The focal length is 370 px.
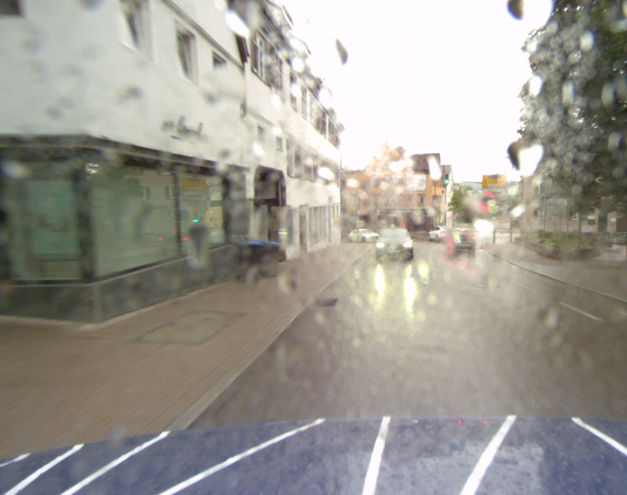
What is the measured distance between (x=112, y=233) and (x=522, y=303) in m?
7.70

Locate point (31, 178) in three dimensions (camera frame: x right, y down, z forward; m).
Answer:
(-5.84, -1.50, 9.27)

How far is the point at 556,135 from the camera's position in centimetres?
1259

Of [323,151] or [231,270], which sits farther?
[323,151]

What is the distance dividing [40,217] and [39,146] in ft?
13.1

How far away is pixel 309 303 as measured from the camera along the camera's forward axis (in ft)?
26.9

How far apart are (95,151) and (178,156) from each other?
247 centimetres

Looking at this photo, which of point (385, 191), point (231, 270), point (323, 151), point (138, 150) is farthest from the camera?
point (385, 191)

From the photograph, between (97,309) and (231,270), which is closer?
(97,309)

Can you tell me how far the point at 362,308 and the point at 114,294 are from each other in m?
4.15

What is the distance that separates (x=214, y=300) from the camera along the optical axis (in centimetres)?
868

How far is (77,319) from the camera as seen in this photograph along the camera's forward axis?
6114 millimetres

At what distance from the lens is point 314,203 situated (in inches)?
822

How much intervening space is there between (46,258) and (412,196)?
54.5 m

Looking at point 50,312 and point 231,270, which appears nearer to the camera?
point 50,312

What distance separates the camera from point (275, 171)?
14.3 metres

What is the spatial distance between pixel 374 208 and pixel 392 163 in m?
7.60

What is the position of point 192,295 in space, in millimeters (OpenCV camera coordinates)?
(-2433, 1003, 8632)

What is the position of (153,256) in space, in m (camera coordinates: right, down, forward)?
(-2.90, 0.15, 7.85)

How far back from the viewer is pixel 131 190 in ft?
23.8

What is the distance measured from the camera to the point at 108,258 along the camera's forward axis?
22.3ft

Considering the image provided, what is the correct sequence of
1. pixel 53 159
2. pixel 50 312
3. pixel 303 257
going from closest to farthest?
pixel 53 159, pixel 50 312, pixel 303 257

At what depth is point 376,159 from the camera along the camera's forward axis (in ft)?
182
